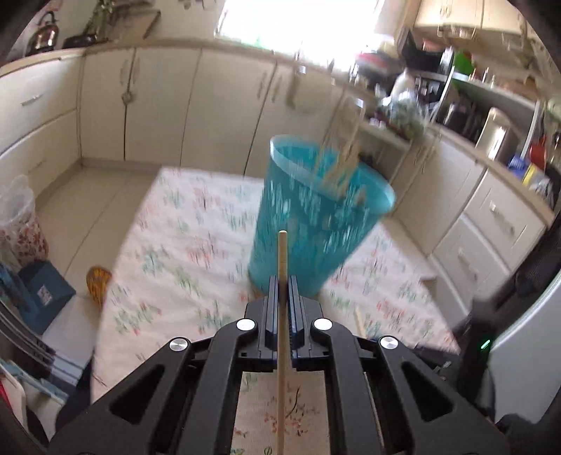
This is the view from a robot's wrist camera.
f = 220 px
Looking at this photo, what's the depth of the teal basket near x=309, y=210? Around 6.6 in
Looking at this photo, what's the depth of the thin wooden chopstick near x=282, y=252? Around 4.8 in
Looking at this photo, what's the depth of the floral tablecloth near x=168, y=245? Around 9.9 in
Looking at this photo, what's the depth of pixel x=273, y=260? Around 8.6 in
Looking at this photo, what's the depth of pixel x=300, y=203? Around 6.6 in
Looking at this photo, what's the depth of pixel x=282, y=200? Around 7.0 in
